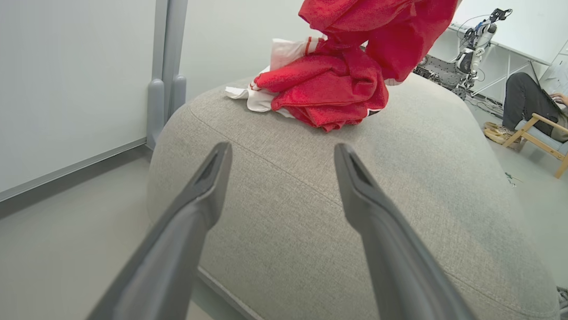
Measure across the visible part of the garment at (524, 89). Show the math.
True size ≈ 31.8 cm
Opposite edges: (521, 72), (530, 117)
Size in the image = √((530 − 521)² + (117 − 72)²) = 46 px
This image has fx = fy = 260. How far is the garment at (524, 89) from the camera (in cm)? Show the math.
Depth = focal length × true size / size in the image = 260 × 31.8 / 46 = 179.7 cm
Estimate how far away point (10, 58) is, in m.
0.350
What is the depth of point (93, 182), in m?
0.581
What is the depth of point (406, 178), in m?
0.312
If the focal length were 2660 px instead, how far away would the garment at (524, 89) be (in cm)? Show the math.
Depth = focal length × true size / size in the image = 2660 × 31.8 / 46 = 1838.9 cm
